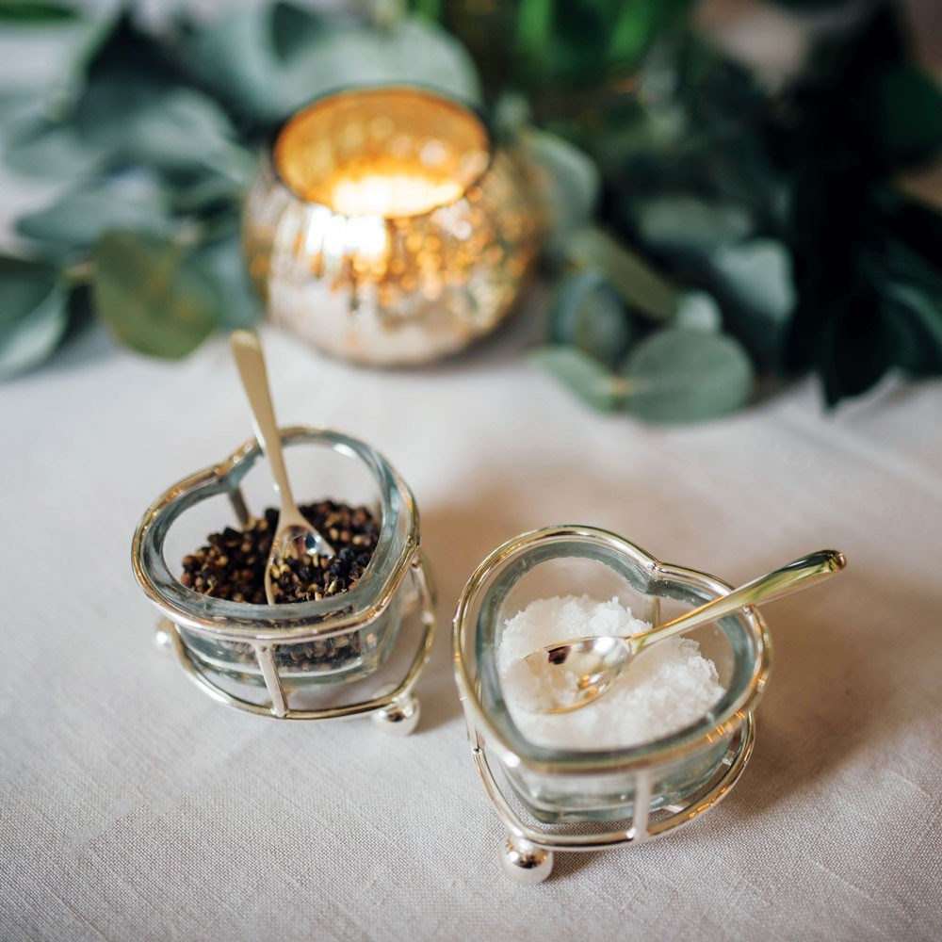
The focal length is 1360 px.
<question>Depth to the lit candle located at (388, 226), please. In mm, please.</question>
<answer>367 millimeters</answer>
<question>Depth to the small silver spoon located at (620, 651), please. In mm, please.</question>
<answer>287 millimeters</answer>
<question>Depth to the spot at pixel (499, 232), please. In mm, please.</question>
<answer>381 millimeters</answer>
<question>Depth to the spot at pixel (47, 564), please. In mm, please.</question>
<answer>358 millimeters</answer>
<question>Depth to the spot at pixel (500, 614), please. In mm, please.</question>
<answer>296 millimeters</answer>
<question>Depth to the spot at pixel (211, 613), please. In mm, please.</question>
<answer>288 millimeters</answer>
